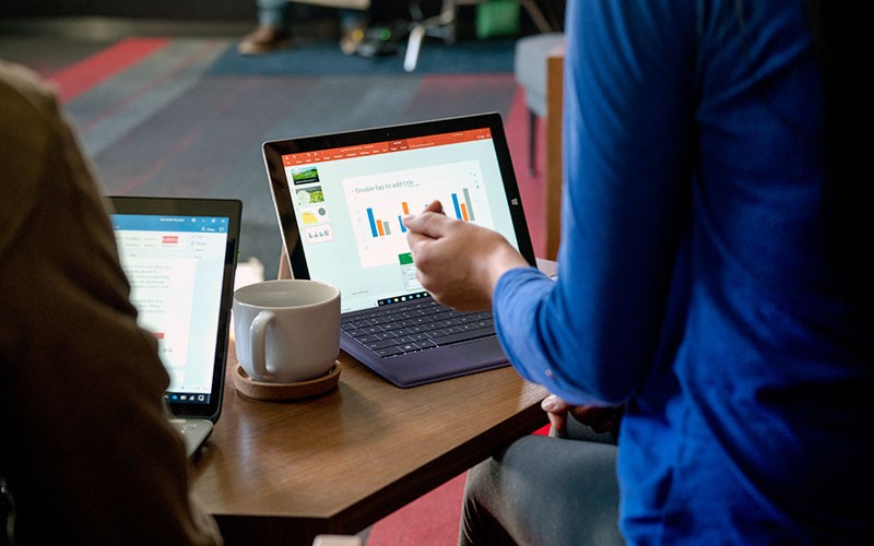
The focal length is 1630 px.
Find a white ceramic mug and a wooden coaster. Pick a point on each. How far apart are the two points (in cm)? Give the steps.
White ceramic mug: pixel (286, 329), depth ≈ 176.7 cm
Wooden coaster: pixel (285, 388), depth ≈ 177.8 cm
Difference in the image plane ≈ 6.5 cm
Depth difference = 177.8 − 176.7 = 1.1 cm
Straight-line distance = √(difference in the image plane² + depth difference²) = √(6.5² + 1.1²) = 6.6 cm
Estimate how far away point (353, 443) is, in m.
1.725
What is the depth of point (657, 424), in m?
1.616
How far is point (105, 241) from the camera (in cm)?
145.9
